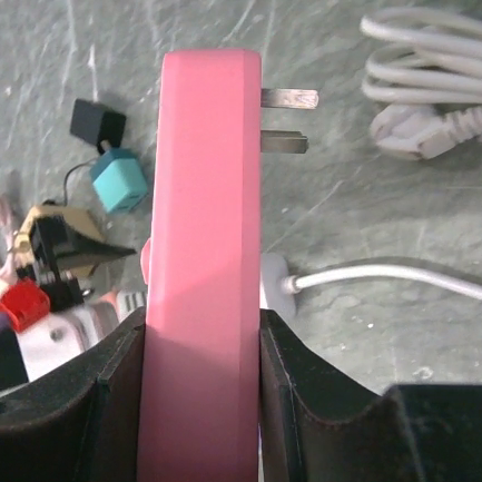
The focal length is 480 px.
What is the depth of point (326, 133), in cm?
30.9
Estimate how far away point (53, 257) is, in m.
0.29
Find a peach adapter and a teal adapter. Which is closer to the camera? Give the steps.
Peach adapter: pixel (196, 455), depth ~ 11.4 cm
Teal adapter: pixel (118, 177), depth ~ 40.9 cm
Comparison: 11.4 < 40.9
Answer: peach adapter
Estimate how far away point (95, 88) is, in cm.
47.0
